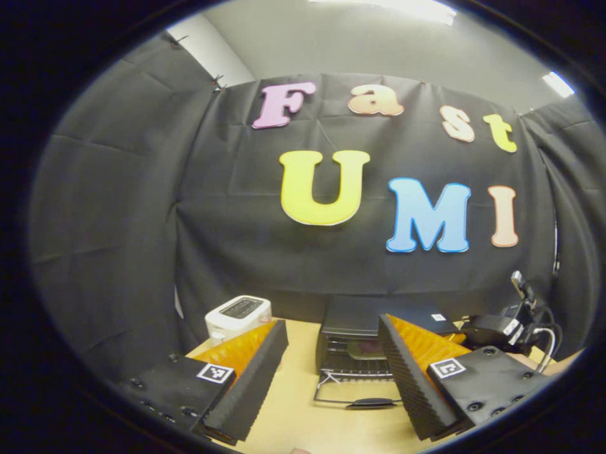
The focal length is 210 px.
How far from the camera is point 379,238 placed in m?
0.71

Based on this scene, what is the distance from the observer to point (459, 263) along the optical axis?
626 mm

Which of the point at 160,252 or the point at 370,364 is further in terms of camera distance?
the point at 160,252

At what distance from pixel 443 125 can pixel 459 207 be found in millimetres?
466

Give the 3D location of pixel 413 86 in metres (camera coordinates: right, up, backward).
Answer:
(0.549, 0.865, -0.695)

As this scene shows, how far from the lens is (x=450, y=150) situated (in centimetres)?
66.2

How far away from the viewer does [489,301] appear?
57.7 cm

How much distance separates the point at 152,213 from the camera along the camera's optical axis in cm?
66.5

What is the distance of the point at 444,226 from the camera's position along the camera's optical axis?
655 mm

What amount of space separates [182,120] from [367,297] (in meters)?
1.21

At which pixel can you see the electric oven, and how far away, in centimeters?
[356, 337], 37.5 centimeters

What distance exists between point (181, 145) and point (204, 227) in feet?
1.55

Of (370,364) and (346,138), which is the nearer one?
(370,364)

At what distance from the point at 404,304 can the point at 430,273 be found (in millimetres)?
237

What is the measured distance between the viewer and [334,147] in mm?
790

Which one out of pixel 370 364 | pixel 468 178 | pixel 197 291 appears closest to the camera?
pixel 370 364

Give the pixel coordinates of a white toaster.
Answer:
(237, 313)

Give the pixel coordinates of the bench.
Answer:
(300, 422)

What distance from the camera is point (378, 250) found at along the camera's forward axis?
709 mm

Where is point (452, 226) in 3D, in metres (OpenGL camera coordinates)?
(0.590, 0.004, -0.645)
